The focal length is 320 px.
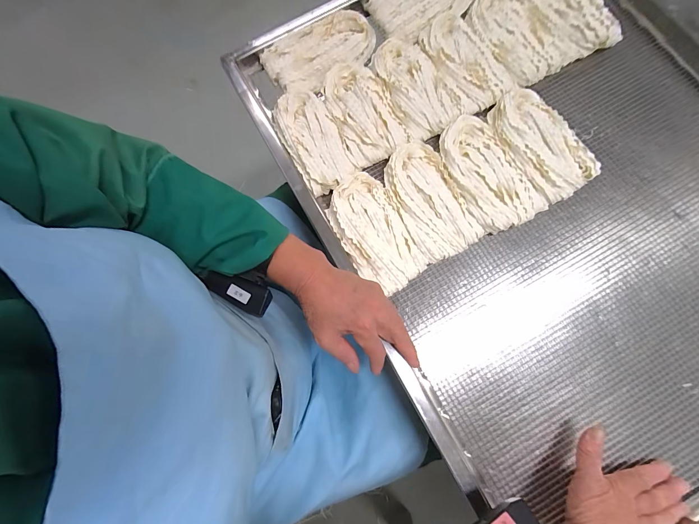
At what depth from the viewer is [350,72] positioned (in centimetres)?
47.4

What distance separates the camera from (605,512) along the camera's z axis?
0.295 m

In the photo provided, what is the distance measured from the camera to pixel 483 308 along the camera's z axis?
0.411 metres

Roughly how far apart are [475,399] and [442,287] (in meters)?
0.139

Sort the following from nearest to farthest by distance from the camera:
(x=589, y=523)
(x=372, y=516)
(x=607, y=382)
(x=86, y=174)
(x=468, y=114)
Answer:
1. (x=86, y=174)
2. (x=589, y=523)
3. (x=607, y=382)
4. (x=468, y=114)
5. (x=372, y=516)

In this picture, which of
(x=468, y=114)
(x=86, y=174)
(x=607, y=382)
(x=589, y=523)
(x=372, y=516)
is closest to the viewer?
(x=86, y=174)

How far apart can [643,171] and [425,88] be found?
30.9cm

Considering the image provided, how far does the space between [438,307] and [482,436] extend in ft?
0.509

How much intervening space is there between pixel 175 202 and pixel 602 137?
0.546m

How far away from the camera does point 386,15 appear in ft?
1.601

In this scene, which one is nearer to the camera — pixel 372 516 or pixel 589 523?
pixel 589 523

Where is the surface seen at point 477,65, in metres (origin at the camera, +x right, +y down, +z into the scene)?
(0.177, -0.272, 0.449)

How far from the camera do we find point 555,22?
463mm

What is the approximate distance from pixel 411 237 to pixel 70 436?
353 mm

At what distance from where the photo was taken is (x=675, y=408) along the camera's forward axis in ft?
1.225

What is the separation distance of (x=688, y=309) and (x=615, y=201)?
0.511 ft

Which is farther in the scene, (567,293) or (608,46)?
(608,46)

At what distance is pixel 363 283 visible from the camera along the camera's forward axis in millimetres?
369

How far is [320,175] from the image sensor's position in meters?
0.431

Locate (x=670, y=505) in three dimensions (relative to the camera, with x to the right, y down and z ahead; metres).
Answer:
(0.332, 0.252, 0.335)

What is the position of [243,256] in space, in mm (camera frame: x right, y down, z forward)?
(-107, -5, 328)

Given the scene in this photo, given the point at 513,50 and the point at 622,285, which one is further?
the point at 513,50

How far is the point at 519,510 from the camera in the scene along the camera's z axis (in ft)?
0.983
